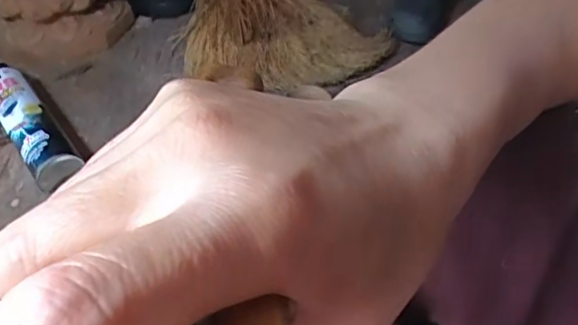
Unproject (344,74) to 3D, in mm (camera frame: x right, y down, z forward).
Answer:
(82, -130, 812)

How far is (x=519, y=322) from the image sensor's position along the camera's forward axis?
23.5 centimetres

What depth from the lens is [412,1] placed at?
84.0 centimetres

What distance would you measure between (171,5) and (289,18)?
0.726 feet

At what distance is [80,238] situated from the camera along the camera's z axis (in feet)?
0.353

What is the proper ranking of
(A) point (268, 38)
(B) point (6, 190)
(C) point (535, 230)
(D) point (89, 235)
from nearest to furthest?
(D) point (89, 235) → (C) point (535, 230) → (B) point (6, 190) → (A) point (268, 38)

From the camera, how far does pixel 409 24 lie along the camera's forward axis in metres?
0.845

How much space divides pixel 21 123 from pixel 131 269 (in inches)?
28.28

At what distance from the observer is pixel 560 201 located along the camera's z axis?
21.2 cm

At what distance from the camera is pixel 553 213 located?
0.213 m

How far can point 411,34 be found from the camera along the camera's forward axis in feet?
2.840

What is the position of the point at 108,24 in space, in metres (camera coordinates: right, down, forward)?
(-0.300, -0.229, 0.909)

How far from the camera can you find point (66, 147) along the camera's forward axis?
2.342ft

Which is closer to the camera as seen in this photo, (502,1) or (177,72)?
(502,1)

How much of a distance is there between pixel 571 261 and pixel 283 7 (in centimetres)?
68.5

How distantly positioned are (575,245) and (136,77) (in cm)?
77.2

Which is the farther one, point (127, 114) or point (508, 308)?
point (127, 114)

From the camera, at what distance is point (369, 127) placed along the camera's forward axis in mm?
143

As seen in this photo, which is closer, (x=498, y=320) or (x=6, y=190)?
(x=498, y=320)

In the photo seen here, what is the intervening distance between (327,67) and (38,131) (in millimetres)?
398

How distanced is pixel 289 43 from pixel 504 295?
0.621 meters

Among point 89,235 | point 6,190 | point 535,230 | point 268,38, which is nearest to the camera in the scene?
point 89,235

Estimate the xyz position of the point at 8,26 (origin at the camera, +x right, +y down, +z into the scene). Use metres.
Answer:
(-0.449, -0.217, 0.874)
